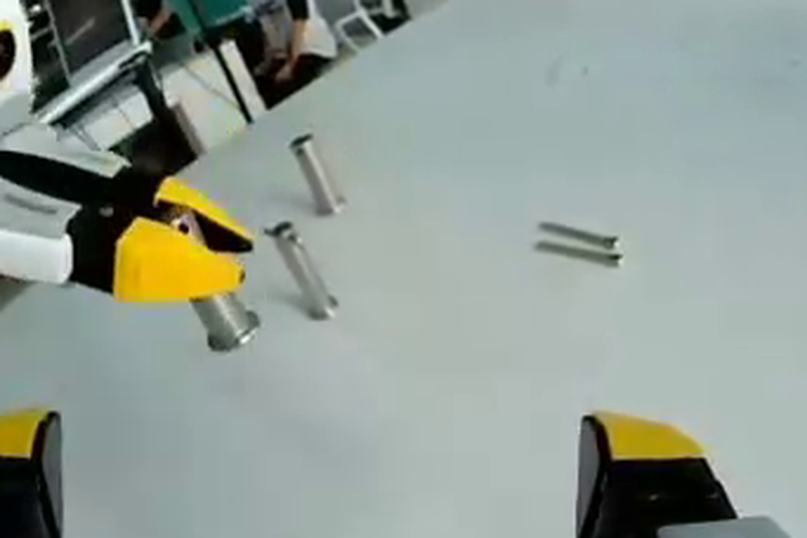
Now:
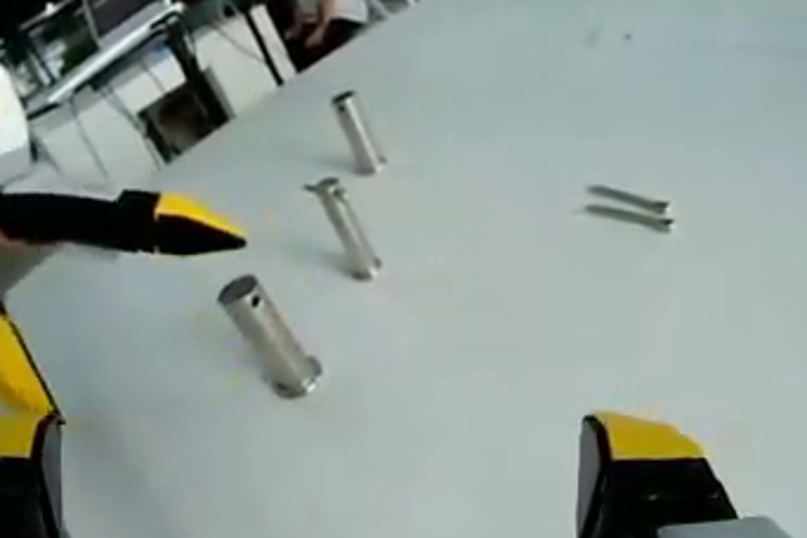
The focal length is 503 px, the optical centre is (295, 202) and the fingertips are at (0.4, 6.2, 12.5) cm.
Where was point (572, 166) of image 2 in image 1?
[527, 202]
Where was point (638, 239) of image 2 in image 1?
[589, 275]
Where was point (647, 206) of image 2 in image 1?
[597, 242]
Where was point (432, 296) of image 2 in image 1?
[388, 335]
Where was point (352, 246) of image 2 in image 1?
[308, 288]
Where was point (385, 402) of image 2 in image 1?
[344, 437]
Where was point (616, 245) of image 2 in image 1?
[569, 281]
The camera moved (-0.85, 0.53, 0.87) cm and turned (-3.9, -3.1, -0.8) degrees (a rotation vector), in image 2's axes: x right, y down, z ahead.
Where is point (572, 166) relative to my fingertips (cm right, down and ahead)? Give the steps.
In image 1: (527, 202)
Lens distortion: too large to triangulate
Depth by eye ~ 28.3 cm
Right of the camera ~ 17.5 cm
Down from the camera ~ -2.3 cm
Offset = (right, down, depth) - fingertips = (17.5, -2.3, 28.3) - (0.4, 6.2, 12.5) = (17.1, -8.5, 15.8) cm
Is that point where the fingertips would close? no
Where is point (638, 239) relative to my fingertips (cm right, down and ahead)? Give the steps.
In image 1: (589, 275)
Lens distortion: too large to triangulate
Depth by eye ~ 21.0 cm
Right of the camera ~ 17.3 cm
Down from the camera ~ 1.9 cm
Offset = (right, down, depth) - fingertips = (17.3, 1.9, 21.0) - (0.4, 6.2, 12.5) = (16.9, -4.3, 8.5) cm
Is that point where the fingertips would close? no
